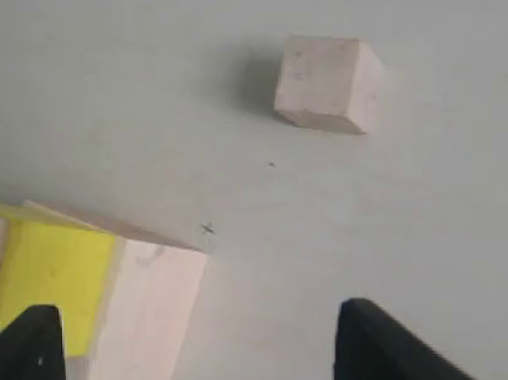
Operator: Should I tell a person facing the camera to turn to their left from the smallest cube at pixel (329,85) to find the tower?
Robot: No.
Operator: For a person standing opposite the camera and facing it, which side of the tower is the smallest cube at pixel (329,85) on from their point of view, right or left?
Robot: Left.
Operator: With image rows numbered from the top starting at zero, is the row number of the smallest cube at pixel (329,85) larger than that of the tower?
Robot: No.
